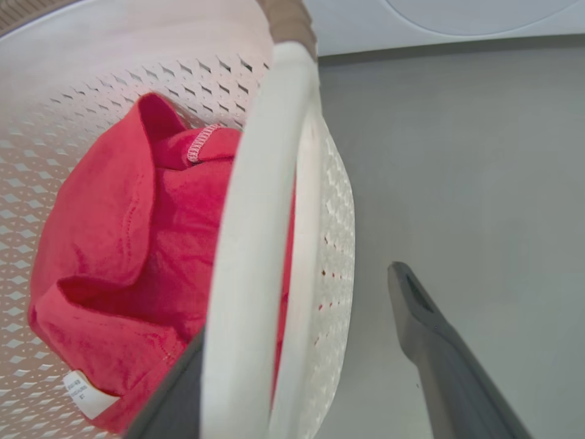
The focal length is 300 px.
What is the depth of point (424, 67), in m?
0.208
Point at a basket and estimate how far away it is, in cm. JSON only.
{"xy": [47, 64], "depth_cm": 14.7}
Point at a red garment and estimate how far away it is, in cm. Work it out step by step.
Position in the image: (120, 278)
Endpoints: (98, 388), (163, 99)
Size in the image = sqrt((163 - 98)^2 + (388 - 99)^2) = 296 px
True size ≈ 16.2 cm
Distance = focal length * true size / size in the image = 300 * 16.2 / 296 = 16.4 cm
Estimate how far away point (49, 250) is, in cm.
17.1
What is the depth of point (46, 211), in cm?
22.3
